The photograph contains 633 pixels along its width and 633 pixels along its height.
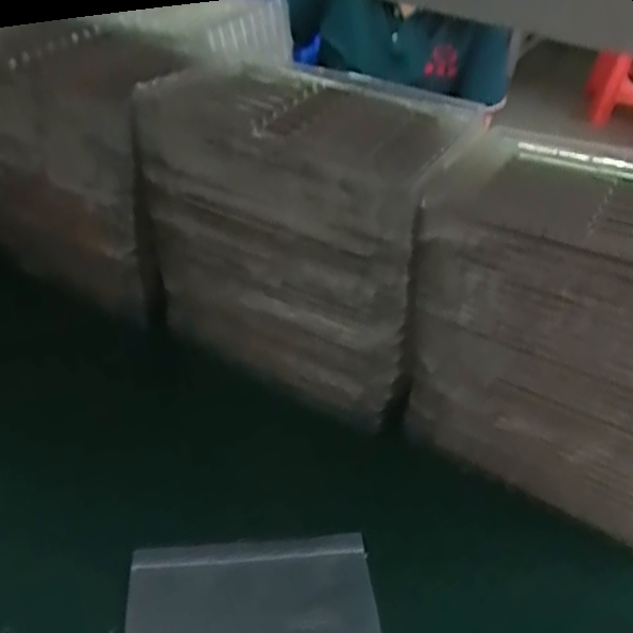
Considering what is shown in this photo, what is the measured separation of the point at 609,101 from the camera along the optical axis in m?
2.325

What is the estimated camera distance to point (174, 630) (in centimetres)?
52.5

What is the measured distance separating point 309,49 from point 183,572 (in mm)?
1023

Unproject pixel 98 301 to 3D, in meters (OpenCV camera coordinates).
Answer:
(-0.248, -0.017, 0.763)

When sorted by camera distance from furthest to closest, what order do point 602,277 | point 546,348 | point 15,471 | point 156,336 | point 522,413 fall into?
point 15,471 > point 156,336 > point 522,413 > point 546,348 > point 602,277

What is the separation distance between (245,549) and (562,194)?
38.8 centimetres

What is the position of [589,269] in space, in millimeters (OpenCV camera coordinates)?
(188, -32, 462)

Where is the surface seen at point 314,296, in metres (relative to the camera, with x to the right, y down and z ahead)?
(-0.001, -0.018, 0.602)

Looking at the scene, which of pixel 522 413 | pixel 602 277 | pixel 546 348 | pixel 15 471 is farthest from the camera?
pixel 15 471

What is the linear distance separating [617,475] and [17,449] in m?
0.714

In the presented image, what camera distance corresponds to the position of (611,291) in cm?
46.5

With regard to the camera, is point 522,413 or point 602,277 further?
point 522,413

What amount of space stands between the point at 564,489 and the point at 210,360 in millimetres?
392

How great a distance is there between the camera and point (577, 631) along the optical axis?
585 mm

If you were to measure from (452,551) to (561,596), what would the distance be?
103 millimetres

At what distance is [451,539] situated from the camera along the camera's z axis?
0.653 meters

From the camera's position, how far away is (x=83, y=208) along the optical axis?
637 millimetres

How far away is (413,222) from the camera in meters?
0.505

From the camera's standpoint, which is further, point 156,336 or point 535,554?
point 156,336

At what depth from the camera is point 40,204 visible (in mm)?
621

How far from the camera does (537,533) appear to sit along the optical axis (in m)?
0.605

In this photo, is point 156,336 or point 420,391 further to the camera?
point 156,336

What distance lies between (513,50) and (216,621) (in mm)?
2370
